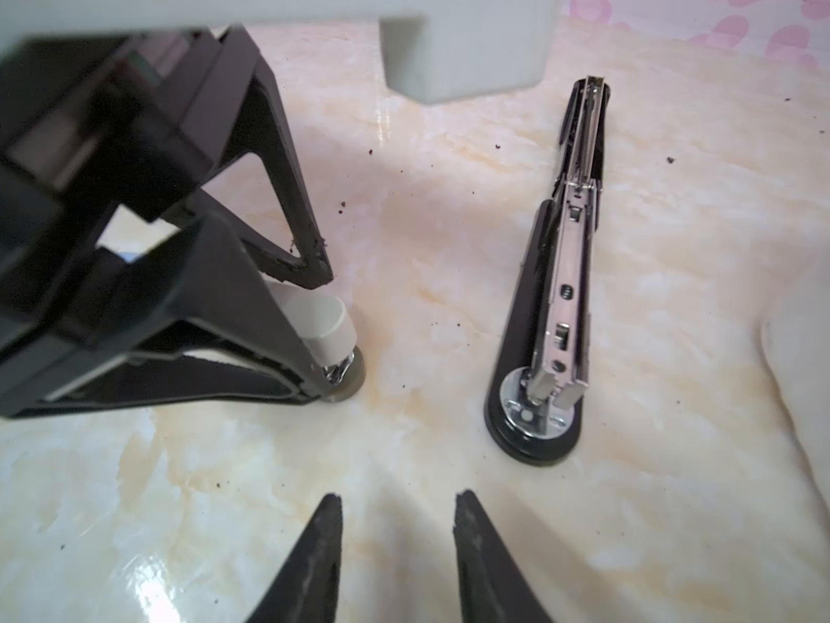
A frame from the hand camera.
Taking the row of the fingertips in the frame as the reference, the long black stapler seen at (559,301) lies above it.
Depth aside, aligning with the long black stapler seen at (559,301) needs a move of 7 cm right and 3 cm up.
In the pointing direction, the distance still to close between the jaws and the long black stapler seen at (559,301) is 7 cm.
